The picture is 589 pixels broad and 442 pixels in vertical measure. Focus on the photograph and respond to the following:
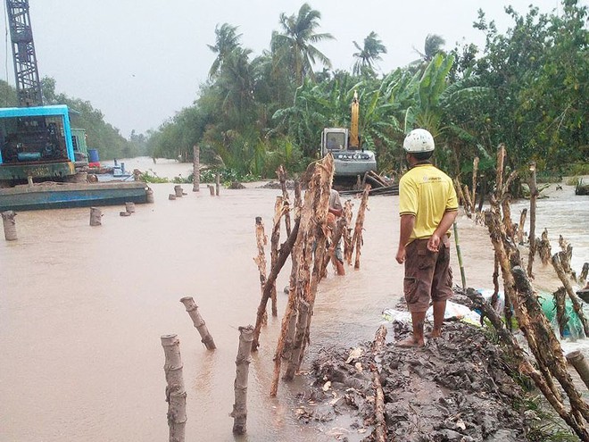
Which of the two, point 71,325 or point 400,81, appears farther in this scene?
point 400,81

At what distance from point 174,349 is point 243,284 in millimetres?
4262

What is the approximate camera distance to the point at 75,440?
3.24 m

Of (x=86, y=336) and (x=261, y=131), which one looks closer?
(x=86, y=336)

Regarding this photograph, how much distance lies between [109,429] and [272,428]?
106cm

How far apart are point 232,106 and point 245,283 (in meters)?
30.5

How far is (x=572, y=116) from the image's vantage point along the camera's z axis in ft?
37.2

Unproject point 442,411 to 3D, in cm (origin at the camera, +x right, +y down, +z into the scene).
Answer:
(87, 112, 309)

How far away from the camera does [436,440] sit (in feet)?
9.20

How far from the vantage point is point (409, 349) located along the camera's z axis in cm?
391

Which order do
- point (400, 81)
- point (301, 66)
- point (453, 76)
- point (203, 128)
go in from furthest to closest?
point (203, 128)
point (301, 66)
point (400, 81)
point (453, 76)

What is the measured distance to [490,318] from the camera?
3535 millimetres

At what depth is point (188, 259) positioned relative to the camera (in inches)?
343

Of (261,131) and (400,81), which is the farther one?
(261,131)

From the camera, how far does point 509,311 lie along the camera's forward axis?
14.1ft

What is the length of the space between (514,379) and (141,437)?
102 inches

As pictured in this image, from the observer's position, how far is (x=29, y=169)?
643 inches

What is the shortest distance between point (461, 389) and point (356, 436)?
2.58 feet

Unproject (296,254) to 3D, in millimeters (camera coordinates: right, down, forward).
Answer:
(15, 226, 3482)

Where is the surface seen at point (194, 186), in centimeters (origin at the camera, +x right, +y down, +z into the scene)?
(-423, -148, 2225)

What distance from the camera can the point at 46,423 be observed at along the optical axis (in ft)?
11.3

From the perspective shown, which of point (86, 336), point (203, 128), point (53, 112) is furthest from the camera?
point (203, 128)

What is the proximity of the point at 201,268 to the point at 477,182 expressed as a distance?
10190 millimetres
